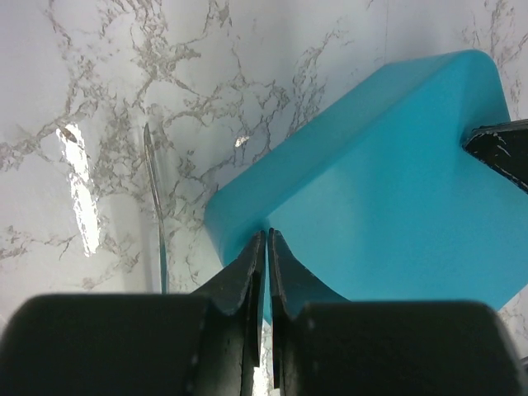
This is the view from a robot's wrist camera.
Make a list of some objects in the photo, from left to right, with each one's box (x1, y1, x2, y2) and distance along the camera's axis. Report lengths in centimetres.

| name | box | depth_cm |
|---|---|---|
| thin metal tool | [144, 123, 168, 294] | 18.7 |
| blue tray | [205, 50, 528, 309] | 17.3 |

